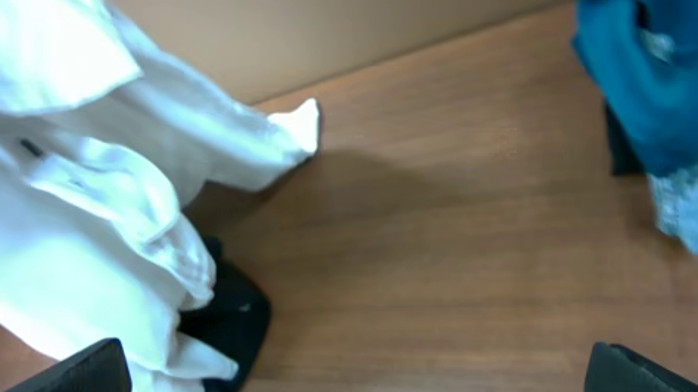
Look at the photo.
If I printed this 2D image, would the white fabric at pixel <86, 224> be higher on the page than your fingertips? Yes.
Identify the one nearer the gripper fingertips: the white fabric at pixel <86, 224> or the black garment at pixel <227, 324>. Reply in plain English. Weighing the white fabric at pixel <86, 224> against the black garment at pixel <227, 324>, the one closer to the hand is the white fabric.
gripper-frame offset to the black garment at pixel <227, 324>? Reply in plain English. The fingertips will meet the black garment at pixel <227, 324> after a gripper-frame move of 6.0 inches left, 10.6 inches down and 12.9 inches forward.
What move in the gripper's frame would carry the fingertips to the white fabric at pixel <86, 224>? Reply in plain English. The fingertips will meet the white fabric at pixel <86, 224> after a gripper-frame move of 8.3 inches left, 3.9 inches down and 9.3 inches forward.
